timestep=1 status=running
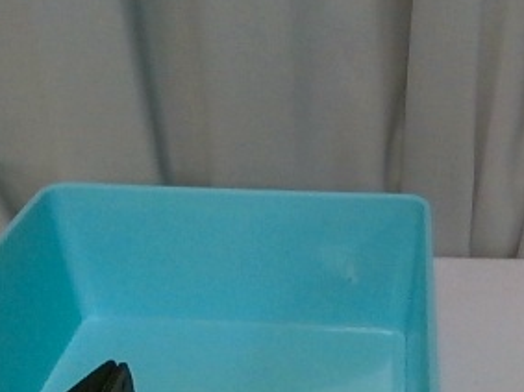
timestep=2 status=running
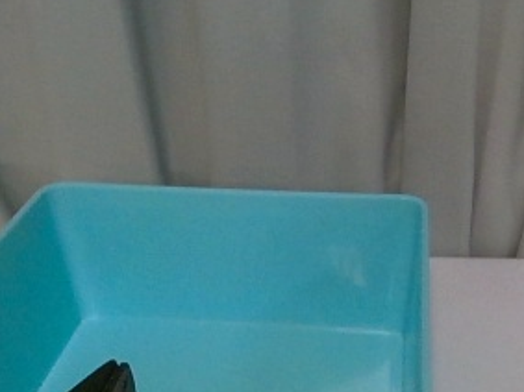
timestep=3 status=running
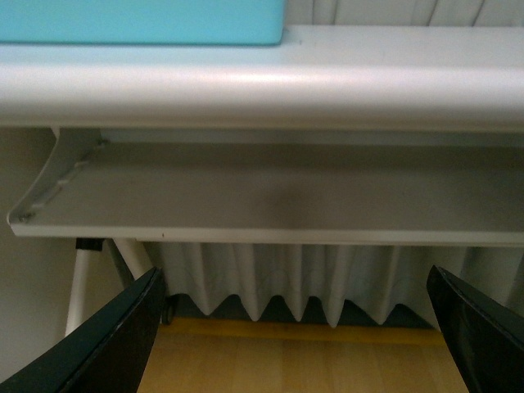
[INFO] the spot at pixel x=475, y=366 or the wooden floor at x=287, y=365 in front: the spot at pixel x=475, y=366
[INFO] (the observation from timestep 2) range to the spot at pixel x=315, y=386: 44.1cm
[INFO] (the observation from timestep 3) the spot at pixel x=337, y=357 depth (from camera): 80.4cm
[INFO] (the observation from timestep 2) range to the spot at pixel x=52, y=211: 47.4cm
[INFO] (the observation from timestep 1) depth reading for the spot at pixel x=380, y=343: 46.9cm
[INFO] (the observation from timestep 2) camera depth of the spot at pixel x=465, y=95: 45.6cm
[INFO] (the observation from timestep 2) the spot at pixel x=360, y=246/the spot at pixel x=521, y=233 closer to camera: the spot at pixel x=360, y=246
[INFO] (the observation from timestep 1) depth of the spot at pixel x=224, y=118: 50.0cm
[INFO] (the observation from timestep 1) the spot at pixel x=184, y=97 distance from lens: 50.9cm
